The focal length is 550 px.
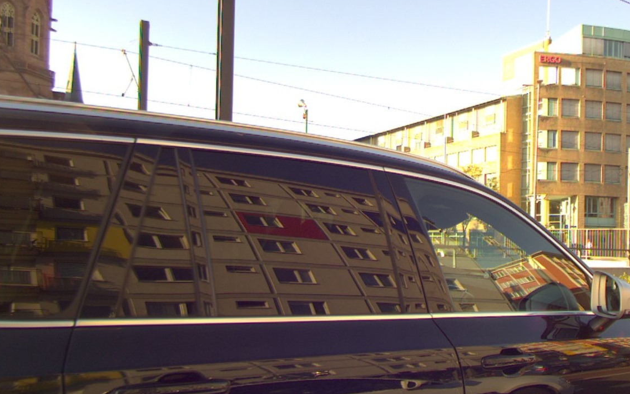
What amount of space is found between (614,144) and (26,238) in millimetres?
70734

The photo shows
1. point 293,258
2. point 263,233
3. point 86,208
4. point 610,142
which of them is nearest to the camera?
point 86,208

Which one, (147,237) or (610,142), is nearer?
(147,237)

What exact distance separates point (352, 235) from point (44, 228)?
880 millimetres

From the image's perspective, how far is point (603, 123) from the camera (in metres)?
61.6

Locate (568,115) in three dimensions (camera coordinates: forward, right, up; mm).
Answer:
(61066, 28851, 8884)

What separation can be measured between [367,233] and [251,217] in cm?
41

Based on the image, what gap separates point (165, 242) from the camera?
1.43m

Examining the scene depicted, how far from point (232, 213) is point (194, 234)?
150 millimetres

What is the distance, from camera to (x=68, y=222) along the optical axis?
1.37 meters

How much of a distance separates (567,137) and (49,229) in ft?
220

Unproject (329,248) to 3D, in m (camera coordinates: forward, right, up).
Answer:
(1.61, 0.05, -0.15)

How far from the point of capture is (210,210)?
1569mm

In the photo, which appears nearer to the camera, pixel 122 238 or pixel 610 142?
pixel 122 238

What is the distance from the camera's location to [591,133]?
61449mm

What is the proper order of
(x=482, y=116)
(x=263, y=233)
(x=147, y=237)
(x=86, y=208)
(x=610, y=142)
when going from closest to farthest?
(x=86, y=208)
(x=147, y=237)
(x=263, y=233)
(x=610, y=142)
(x=482, y=116)

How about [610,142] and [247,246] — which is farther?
[610,142]

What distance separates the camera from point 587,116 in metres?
61.3

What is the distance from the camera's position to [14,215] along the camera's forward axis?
1.32m

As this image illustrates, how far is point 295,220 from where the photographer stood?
5.27 ft

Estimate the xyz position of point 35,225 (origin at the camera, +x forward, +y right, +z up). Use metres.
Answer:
(1.29, -0.63, -0.07)

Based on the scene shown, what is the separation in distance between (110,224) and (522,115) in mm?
77000

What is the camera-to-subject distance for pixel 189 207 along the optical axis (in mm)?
1504
